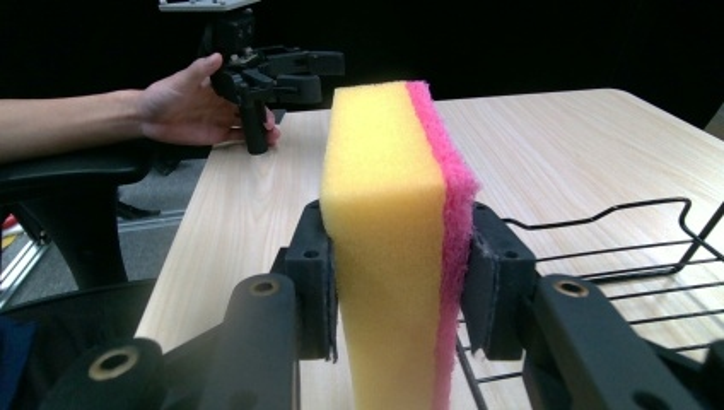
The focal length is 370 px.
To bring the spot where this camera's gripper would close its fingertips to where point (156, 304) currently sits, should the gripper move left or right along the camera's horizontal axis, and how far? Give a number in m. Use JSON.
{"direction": "left", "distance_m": 0.157}

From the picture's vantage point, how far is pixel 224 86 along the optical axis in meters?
0.35

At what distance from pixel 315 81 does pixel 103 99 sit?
0.25m

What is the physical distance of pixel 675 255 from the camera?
286 millimetres

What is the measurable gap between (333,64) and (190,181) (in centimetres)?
138.1

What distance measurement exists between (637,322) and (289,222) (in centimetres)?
26.9

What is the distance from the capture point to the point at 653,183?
1.190 feet

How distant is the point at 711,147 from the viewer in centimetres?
41.0

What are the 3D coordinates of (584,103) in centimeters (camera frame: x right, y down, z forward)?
(31.6, -14.3, 52.2)

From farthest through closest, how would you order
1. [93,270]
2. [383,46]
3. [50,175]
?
[383,46] → [93,270] → [50,175]

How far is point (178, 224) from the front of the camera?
1368 mm

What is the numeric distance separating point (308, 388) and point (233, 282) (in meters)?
0.10

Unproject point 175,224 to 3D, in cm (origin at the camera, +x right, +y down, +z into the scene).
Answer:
(-68.9, 7.5, 136.9)

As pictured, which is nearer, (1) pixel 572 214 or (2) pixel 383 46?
(1) pixel 572 214

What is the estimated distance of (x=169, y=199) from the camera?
149.4 cm

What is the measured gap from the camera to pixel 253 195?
14.53 inches

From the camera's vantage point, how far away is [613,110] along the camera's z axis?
501 mm

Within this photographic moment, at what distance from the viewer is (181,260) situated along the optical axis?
0.30 metres

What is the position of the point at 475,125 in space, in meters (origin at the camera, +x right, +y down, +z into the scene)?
(0.147, -0.101, 0.477)

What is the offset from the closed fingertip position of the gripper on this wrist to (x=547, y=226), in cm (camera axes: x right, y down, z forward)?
(14.1, 1.1, 18.6)

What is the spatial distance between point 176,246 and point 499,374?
26.6 cm

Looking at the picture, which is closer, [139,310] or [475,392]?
[475,392]

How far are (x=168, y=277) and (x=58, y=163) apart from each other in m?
0.23

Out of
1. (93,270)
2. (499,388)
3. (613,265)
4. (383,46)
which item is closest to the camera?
(499,388)

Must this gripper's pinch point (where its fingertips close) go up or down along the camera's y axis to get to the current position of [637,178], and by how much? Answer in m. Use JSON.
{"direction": "up", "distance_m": 0.033}

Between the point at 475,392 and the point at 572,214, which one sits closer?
the point at 475,392

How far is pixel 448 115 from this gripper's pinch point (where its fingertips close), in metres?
0.43
